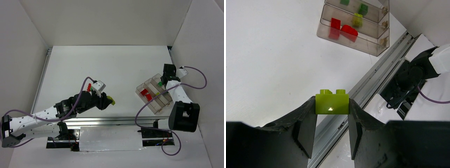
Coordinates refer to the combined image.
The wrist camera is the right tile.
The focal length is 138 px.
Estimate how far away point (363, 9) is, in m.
0.502
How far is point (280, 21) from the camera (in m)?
0.411
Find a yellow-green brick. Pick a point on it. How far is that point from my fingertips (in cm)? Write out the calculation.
Where the fingertips would meet: at (332, 100), depth ~ 14.9 cm
Yellow-green brick: at (331, 101), depth ~ 12.8 cm
Ahead = object depth - fingertip depth = 12.8 - 14.9 = -2.1 cm
Right of the fingertips ~ 0.0 cm
Down from the fingertips ~ -0.1 cm
Straight-line distance = sqrt(ahead**2 + right**2 + down**2) = sqrt((-2.1)**2 + 0.0**2 + (-0.1)**2) = 2.1 cm
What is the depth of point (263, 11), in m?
0.403
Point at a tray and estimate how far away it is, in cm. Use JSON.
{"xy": [376, 49], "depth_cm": 45.6}
